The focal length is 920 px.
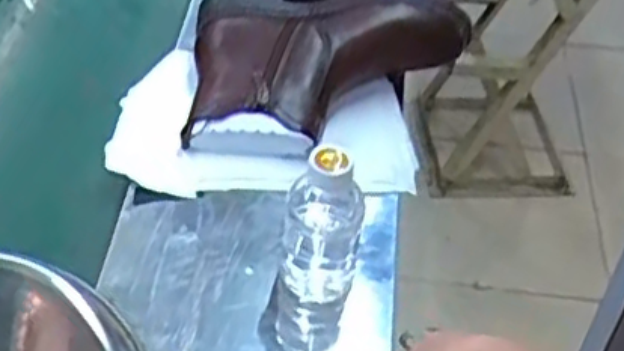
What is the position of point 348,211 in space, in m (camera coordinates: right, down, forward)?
(0.029, 0.028, 0.719)

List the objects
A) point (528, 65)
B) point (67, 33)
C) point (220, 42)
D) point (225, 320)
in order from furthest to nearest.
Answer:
1. point (528, 65)
2. point (67, 33)
3. point (220, 42)
4. point (225, 320)

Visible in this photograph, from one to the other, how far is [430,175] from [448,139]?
10.6cm

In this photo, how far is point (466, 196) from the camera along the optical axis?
2.104m

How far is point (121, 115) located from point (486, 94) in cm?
152.4

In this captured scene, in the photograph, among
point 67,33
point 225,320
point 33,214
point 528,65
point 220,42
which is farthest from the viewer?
point 528,65

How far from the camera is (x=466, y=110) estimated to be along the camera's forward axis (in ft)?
7.537

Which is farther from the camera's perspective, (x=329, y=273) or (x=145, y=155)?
(x=145, y=155)

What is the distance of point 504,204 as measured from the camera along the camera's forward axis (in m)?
2.050

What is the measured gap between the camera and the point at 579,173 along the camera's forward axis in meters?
2.382

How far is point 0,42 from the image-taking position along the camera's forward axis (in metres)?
1.042

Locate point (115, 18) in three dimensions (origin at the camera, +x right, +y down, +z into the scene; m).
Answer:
(-0.232, -0.185, 1.080)

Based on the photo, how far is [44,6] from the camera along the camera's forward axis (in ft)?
3.582

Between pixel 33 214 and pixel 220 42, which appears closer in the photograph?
pixel 33 214

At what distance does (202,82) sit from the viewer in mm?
908

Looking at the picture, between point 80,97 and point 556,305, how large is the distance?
118.7 centimetres

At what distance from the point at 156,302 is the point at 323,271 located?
0.445 ft

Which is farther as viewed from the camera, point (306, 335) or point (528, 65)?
point (528, 65)

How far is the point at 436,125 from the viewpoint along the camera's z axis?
2.357 metres

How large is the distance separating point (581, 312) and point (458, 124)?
662 mm

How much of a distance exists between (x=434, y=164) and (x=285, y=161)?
60.99 inches

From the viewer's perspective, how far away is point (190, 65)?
3.046 ft

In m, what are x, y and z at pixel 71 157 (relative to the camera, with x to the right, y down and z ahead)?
(-0.228, -0.017, 0.867)
